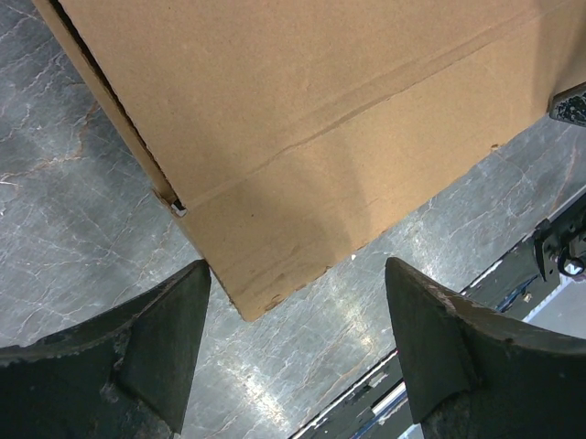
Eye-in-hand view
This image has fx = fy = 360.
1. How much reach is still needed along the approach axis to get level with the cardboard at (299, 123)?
Around 0.025 m forward.
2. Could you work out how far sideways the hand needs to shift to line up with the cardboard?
I'd say 0.003 m right.
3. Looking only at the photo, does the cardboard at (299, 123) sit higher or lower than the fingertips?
In the photo, the cardboard at (299, 123) appears higher than the fingertips.
